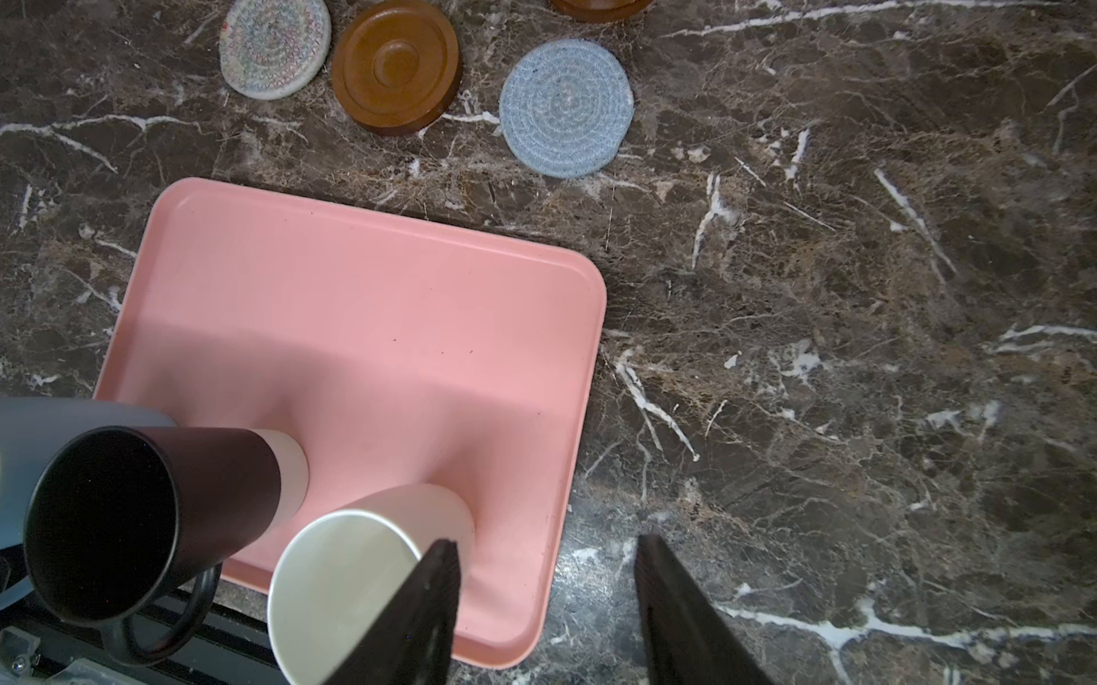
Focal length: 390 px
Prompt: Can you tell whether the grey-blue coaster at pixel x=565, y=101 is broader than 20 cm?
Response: no

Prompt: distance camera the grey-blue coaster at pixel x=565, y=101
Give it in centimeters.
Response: 29.9 cm

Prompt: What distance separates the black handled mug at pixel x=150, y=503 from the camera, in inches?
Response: 9.7 in

